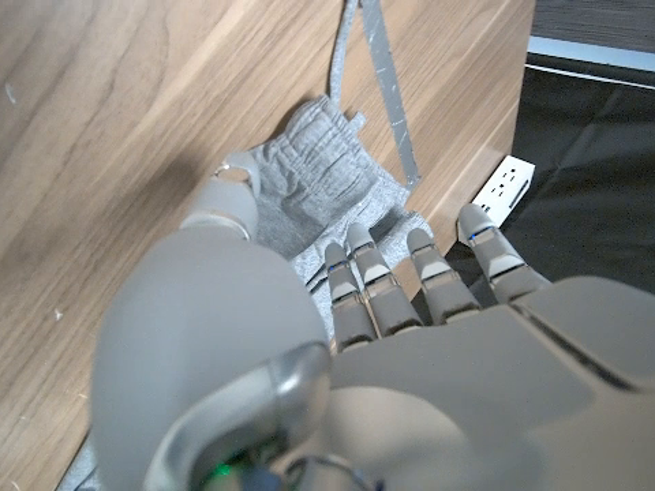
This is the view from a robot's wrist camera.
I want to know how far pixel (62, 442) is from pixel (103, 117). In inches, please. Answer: 8 in
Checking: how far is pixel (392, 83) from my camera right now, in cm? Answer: 25 cm
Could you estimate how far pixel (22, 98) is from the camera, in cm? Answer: 11 cm
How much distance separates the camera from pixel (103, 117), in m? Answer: 0.13 m
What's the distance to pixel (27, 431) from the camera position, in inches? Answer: 7 in
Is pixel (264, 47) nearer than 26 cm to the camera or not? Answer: yes
